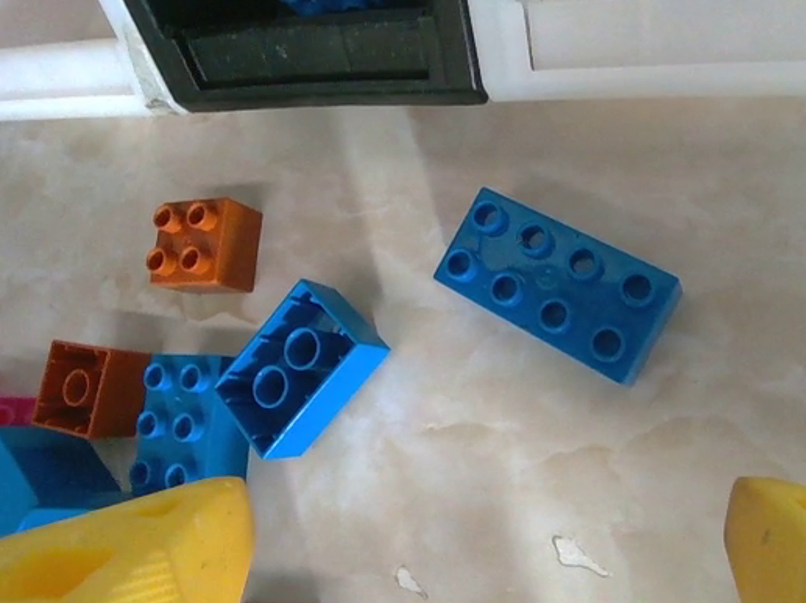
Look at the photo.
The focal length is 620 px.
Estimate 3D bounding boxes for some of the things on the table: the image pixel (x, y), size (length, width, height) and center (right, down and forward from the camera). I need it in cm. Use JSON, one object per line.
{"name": "orange toy brick", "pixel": [201, 245], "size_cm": [3.4, 3.4, 2.4], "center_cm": [-7.3, -1.9, 23.8]}

